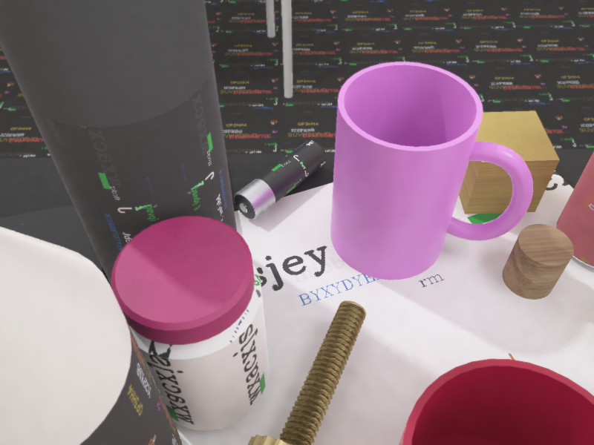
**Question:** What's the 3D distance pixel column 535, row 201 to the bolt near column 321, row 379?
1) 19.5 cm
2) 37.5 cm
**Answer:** 1) 19.5 cm

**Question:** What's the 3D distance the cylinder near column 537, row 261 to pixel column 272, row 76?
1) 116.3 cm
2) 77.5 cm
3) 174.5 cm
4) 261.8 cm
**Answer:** 3) 174.5 cm

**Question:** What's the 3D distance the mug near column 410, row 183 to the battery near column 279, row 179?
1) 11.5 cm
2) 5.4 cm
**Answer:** 1) 11.5 cm

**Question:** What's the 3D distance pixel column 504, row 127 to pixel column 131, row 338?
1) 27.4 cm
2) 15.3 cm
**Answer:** 1) 27.4 cm

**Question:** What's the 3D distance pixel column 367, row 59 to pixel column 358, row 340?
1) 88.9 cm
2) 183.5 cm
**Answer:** 2) 183.5 cm

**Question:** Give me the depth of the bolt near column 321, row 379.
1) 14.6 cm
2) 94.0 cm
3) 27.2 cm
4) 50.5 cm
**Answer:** 3) 27.2 cm

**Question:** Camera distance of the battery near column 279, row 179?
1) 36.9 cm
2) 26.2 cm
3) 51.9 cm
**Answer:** 1) 36.9 cm

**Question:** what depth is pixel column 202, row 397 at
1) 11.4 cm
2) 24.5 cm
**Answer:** 2) 24.5 cm

